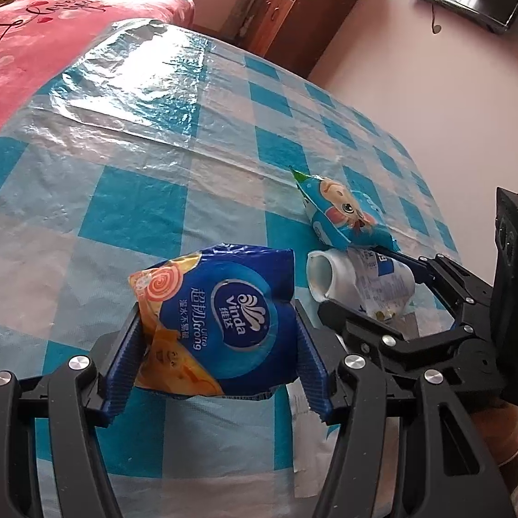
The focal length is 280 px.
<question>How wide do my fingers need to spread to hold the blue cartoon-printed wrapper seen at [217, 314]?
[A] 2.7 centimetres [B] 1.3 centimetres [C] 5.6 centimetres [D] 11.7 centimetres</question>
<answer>C</answer>
